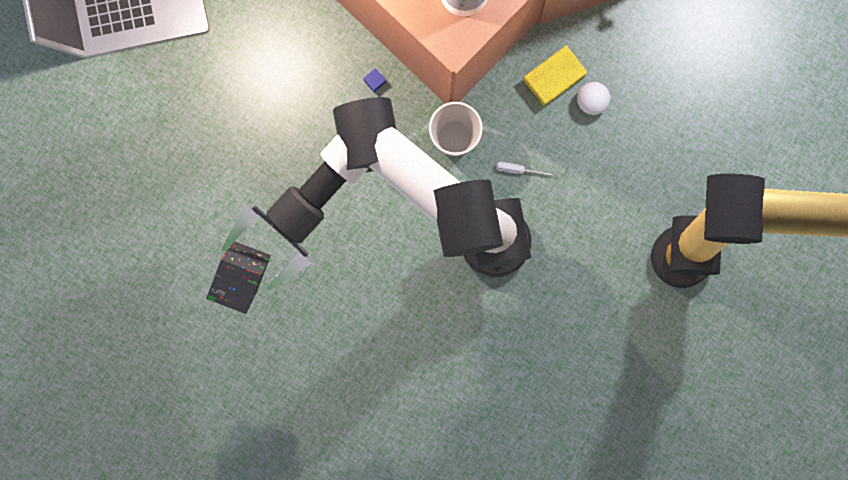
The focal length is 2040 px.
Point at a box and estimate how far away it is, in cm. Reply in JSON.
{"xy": [238, 277], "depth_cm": 311.5}
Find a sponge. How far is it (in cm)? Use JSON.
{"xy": [555, 76], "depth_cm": 351.2}
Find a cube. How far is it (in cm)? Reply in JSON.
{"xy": [374, 80], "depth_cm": 351.9}
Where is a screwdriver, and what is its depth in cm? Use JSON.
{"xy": [515, 168], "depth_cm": 351.5}
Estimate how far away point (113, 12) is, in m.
3.547
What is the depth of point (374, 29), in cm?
349.2
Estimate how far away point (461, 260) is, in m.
3.512
